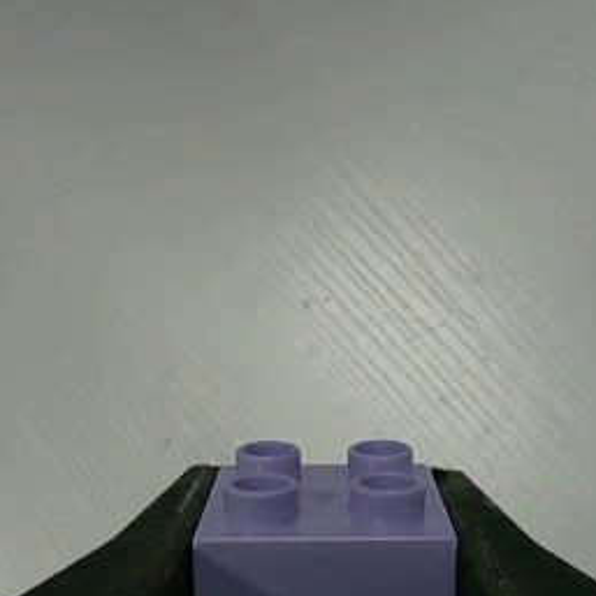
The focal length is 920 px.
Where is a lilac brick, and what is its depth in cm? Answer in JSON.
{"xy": [323, 562], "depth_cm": 10.7}
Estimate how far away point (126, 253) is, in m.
0.331
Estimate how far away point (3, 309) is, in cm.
32.6
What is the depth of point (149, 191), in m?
0.339
